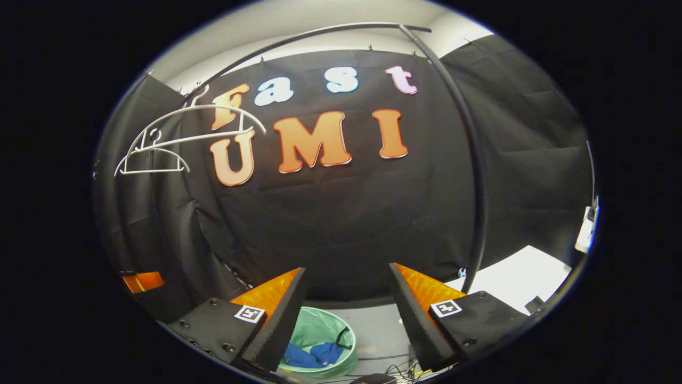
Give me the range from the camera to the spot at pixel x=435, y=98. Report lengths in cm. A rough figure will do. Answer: 85cm
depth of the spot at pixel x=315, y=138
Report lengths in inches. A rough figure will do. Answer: 31in
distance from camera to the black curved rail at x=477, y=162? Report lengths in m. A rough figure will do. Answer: 0.79m
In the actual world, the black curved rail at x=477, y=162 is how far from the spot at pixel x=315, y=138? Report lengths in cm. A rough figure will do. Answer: 97cm
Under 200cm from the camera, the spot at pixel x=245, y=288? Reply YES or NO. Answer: YES
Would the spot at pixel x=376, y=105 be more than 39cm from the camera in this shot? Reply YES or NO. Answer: YES
